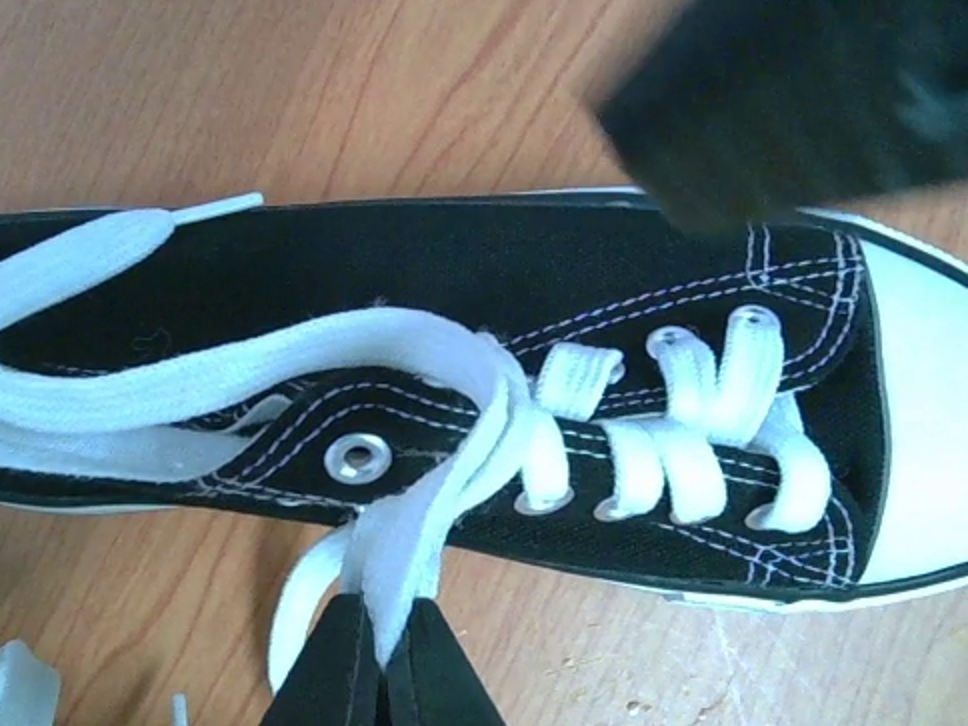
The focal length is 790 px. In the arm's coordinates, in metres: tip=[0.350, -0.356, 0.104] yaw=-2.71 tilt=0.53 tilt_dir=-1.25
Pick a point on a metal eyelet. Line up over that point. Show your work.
Metal eyelet: pixel (357, 459)
Going straight down, the gripper lands at: (384, 643)
Error right in the image ≈ -0.003 m
Error up in the image ≈ 0.022 m
Image right, in the arm's axes = (cos(yaw), sin(yaw)) = (cos(-2.71), sin(-2.71)) = (-0.908, -0.418)
Image up, in the arm's axes = (-sin(yaw), cos(yaw)) = (0.418, -0.908)
Move = error right · image right + error up · image up = -0.003 · (-0.908, -0.418) + 0.022 · (0.418, -0.908) = (0.012, -0.019) m
Target = tip + move = (0.350, -0.356) + (0.012, -0.019) = (0.362, -0.375) m
Distance to move = √(0.012² + (-0.019)²) = 0.022 m
Already lined up (within 0.02 m)? 0.022 ≥ 0.02, so no
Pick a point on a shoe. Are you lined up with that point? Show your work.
Shoe: pixel (771, 417)
Going straight down, the gripper lands at: (384, 643)
Error right in the image ≈ 0.075 m
Error up in the image ≈ 0.029 m
Image right, in the arm's axes = (cos(yaw), sin(yaw)) = (cos(-2.71), sin(-2.71)) = (-0.908, -0.418)
Image up, in the arm's axes = (-sin(yaw), cos(yaw)) = (0.418, -0.908)
Move = error right · image right + error up · image up = 0.075 · (-0.908, -0.418) + 0.029 · (0.418, -0.908) = (-0.056, -0.058) m
Target = tip + move = (0.350, -0.356) + (-0.056, -0.058) = (0.294, -0.414) m
Distance to move = √((-0.056)² + (-0.058)²) = 0.081 m
Lined up (within 0.02 m)? 0.081 ≥ 0.02, so no
